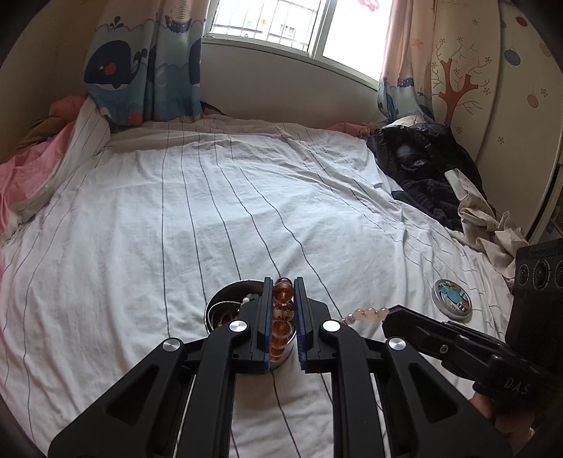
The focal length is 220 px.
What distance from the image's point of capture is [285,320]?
0.408 ft

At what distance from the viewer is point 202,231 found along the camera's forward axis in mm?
349

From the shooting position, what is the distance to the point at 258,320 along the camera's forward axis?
87 mm

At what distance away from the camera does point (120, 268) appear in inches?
9.11

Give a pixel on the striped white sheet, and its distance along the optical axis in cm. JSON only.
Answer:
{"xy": [211, 211], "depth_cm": 41.0}

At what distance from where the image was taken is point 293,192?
535 millimetres

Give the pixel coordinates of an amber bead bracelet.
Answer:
[282, 314]

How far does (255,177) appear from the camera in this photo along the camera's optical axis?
56.9 centimetres

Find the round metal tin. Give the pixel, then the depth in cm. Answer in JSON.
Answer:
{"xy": [215, 310], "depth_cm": 21.3}

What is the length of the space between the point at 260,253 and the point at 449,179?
28.22 inches

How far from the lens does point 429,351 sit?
85 mm

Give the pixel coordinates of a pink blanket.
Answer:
(21, 176)

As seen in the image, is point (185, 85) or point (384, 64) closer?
point (185, 85)

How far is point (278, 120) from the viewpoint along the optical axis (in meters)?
1.016

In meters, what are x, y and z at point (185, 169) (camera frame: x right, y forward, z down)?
(-0.250, 0.524, -0.159)

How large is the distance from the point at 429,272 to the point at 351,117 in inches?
43.45

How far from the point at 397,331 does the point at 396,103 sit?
4.292 feet

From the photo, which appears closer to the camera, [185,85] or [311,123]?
[185,85]

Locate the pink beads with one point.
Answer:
(366,314)

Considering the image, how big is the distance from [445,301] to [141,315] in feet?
1.522

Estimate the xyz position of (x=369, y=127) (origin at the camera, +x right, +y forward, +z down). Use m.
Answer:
(0.530, 1.102, -0.602)

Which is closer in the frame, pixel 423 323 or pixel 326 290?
pixel 423 323
